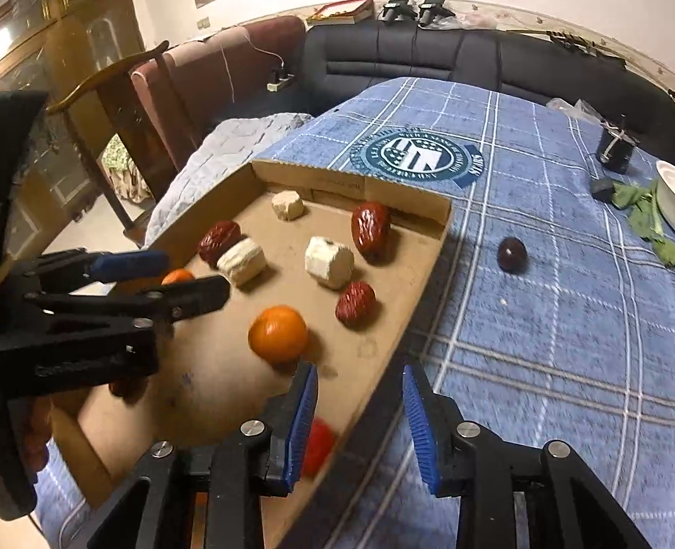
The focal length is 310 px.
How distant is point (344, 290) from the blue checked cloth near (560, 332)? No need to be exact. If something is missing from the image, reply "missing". 15 centimeters
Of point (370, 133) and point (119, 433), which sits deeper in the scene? Point (370, 133)
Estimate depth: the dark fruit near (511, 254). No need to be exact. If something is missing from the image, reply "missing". 20 centimeters
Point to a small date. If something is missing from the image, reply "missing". (356, 302)
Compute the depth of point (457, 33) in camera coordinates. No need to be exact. 87 centimeters
